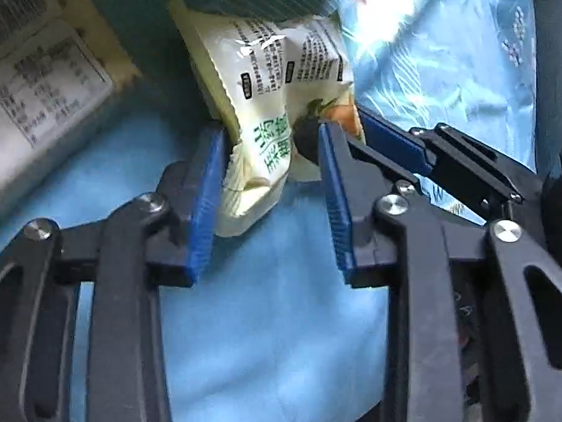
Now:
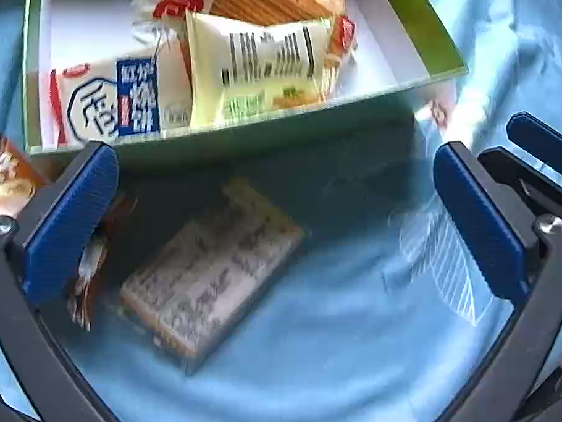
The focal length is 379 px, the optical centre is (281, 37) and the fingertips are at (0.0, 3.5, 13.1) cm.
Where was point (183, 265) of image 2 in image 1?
out of view
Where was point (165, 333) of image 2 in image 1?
out of view
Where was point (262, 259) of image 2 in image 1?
[52, 106]
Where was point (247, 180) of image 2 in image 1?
out of view
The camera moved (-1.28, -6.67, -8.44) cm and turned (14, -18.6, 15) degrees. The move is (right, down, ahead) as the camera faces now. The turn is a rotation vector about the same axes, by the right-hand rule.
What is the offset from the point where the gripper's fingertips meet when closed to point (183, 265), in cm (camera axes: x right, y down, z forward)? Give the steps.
Same point in image 1: out of view, so can't triangulate
Estimated depth ~ 16.5 cm
Right of the camera ~ -5.0 cm
Down from the camera ~ 11.7 cm
From the fingertips = (right, down, depth) - fingertips = (-5.0, 11.7, 16.5) - (0.0, 3.5, 13.1) = (-5.0, 8.2, 3.4) cm
Between the fingers? no
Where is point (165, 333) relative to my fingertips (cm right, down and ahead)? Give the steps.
Same point in image 1: out of view, so can't triangulate
Estimated depth ~ 13.8 cm
Right of the camera ~ -5.7 cm
Down from the camera ~ 14.6 cm
From the fingertips = (right, down, depth) - fingertips = (-5.7, 14.6, 13.8) - (0.0, 3.5, 13.1) = (-5.7, 11.1, 0.7) cm
Between the fingers? no
